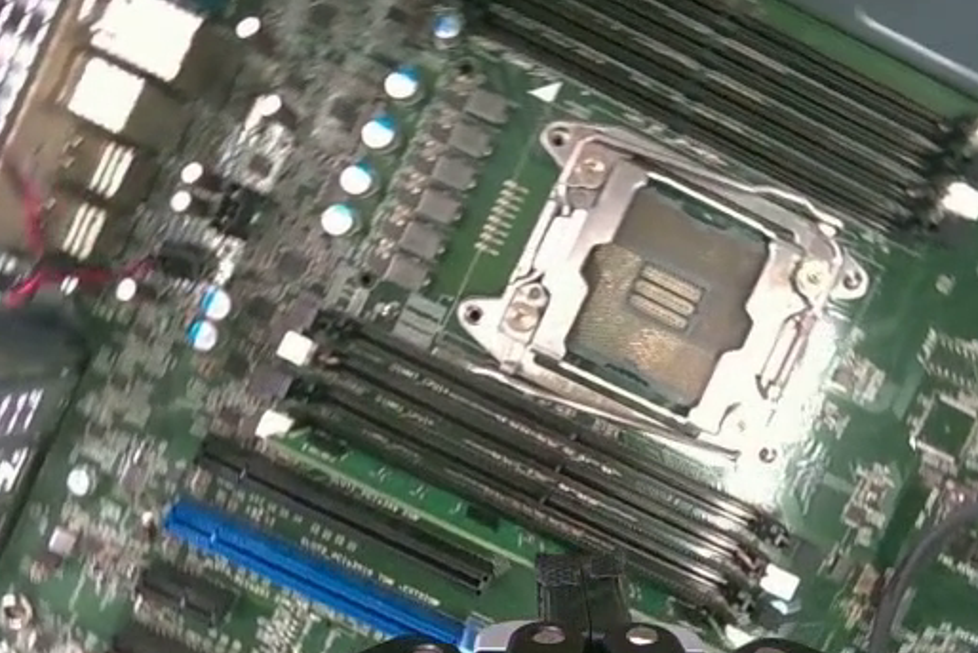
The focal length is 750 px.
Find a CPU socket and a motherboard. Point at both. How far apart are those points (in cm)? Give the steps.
CPU socket: pixel (661, 301), depth ~ 21.4 cm
Motherboard: pixel (535, 242), depth ~ 21.2 cm
Difference in the image plane ~ 3.9 cm
Depth difference = 21.4 - 21.2 = 0.2 cm
Distance = sqrt(difference in the image plane**2 + depth difference**2) = sqrt(3.9**2 + 0.2**2) = 3.9 cm
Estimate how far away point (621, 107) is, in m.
0.21
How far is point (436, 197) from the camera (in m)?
0.21
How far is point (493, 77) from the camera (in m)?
0.21
